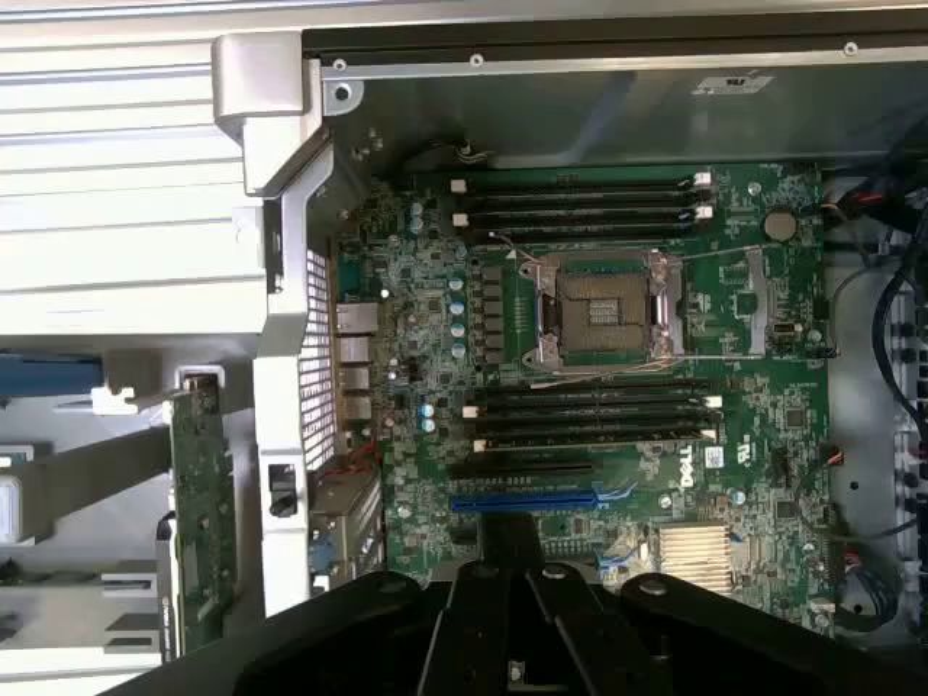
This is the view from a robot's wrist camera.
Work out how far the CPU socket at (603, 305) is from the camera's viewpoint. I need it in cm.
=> ~35.5 centimetres
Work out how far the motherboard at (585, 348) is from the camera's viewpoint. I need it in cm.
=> ~35.4 centimetres
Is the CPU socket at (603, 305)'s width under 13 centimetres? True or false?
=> true
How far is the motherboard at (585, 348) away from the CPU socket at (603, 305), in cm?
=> ~3.0 centimetres
